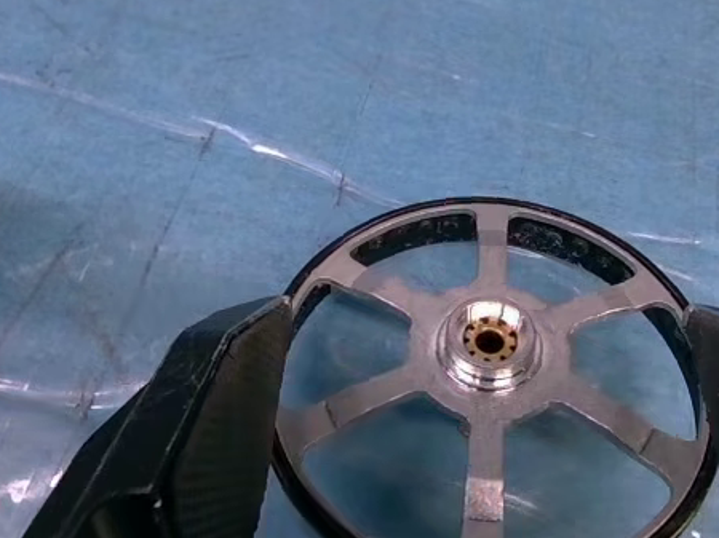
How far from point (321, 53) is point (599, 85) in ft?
0.25

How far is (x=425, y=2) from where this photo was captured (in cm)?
18.3

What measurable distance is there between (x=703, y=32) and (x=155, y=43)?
0.16 meters

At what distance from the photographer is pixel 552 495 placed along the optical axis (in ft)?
0.40

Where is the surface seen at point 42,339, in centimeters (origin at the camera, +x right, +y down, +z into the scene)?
(-6.8, 1.5, 14.2)

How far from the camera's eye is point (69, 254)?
151 mm

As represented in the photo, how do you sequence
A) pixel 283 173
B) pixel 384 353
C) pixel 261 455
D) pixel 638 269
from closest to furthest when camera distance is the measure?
pixel 261 455
pixel 638 269
pixel 384 353
pixel 283 173

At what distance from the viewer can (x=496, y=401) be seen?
10.4 centimetres

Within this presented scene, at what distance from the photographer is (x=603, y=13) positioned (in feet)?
0.59

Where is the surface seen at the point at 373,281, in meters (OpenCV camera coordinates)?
(0.003, 0.002, 0.121)

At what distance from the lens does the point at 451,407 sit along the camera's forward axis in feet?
0.34

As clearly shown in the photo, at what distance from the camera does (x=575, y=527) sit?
0.391ft

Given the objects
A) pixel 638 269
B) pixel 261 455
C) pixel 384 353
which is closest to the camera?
pixel 261 455

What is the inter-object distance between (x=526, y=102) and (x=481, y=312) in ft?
0.26

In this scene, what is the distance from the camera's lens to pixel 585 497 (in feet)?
0.40

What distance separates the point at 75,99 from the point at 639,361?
154 millimetres

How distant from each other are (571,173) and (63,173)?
0.13 m

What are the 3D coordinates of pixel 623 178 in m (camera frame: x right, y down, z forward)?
(0.068, -0.023, 0.156)

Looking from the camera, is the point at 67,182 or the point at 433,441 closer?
the point at 433,441

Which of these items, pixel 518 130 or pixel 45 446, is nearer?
pixel 45 446

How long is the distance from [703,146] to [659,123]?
1.3cm

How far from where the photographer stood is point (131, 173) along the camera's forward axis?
0.16 m
